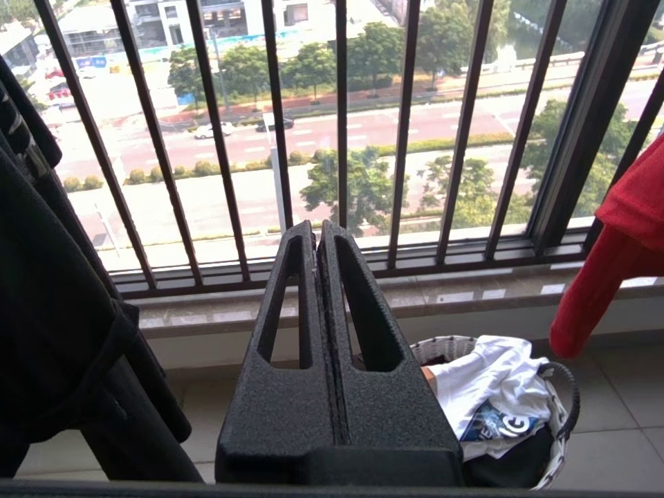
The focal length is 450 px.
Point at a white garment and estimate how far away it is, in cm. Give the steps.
Pixel: (492, 393)
Edges: (476, 342), (519, 442)
Size in pixels = √((519 - 476)² + (442 - 342)²) = 109 px
Physical size ≈ 21.1 cm
Distance from the camera = focal length · physical size / size in pixels = 450 · 21.1 / 109 = 87.1 cm
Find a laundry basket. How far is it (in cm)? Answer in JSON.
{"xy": [452, 346], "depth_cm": 102.2}
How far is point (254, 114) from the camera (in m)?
0.96
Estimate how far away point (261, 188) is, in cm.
108.8
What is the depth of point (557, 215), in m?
1.11
